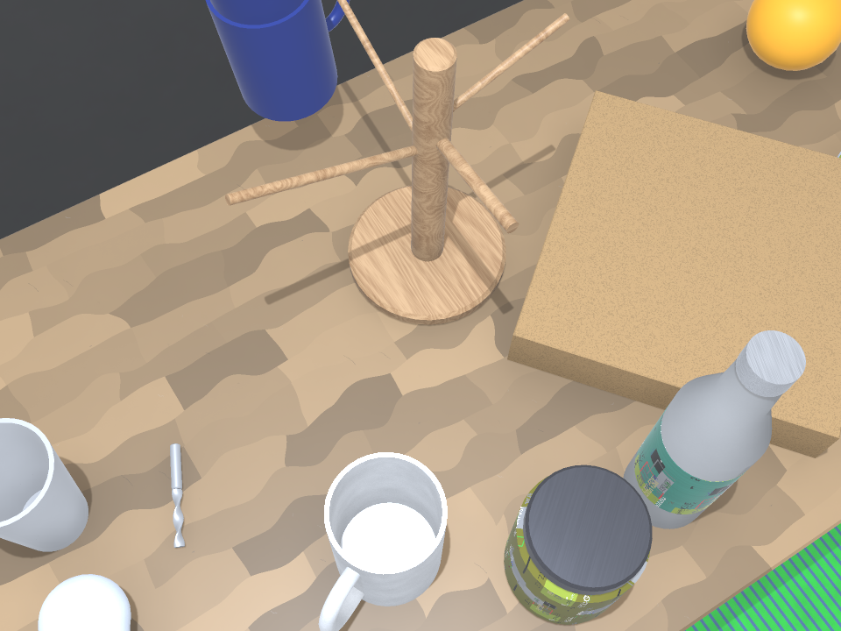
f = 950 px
Measured from the camera, the surface at [38, 484] is 666 mm away.
The camera is separated from the surface at [124, 223] by 778 mm.
The depth of the surface at [594, 49] is 870 mm.
